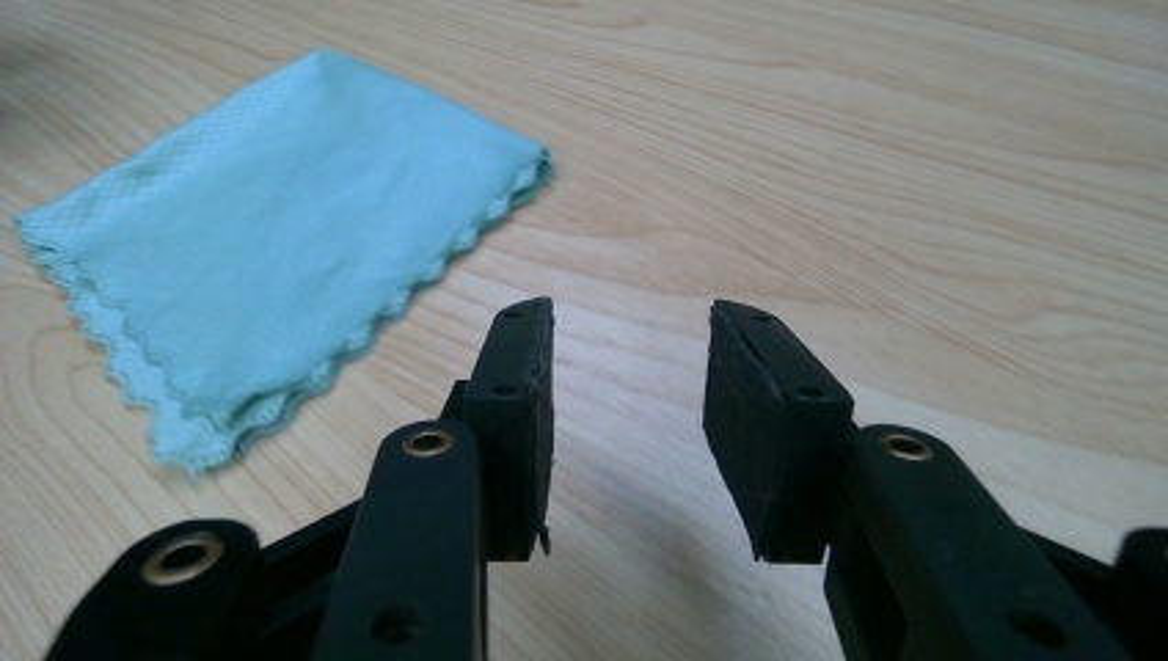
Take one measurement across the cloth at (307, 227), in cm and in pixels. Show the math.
Physical size ≈ 13.2 cm
Edges: (106, 350), (483, 121)
Apparent size = sqrt((483 - 106)^2 + (350 - 121)^2) = 441 px
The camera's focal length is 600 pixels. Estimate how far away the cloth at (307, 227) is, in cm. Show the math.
Distance from the camera = focal length * physical size / apparent size = 600 * 13.2 / 441 = 18.0 cm
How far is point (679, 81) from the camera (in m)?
0.219
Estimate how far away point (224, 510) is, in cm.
13.5
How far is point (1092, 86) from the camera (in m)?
0.200
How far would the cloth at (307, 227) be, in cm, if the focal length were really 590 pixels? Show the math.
Distance from the camera = focal length * physical size / apparent size = 590 * 13.2 / 441 = 17.7 cm
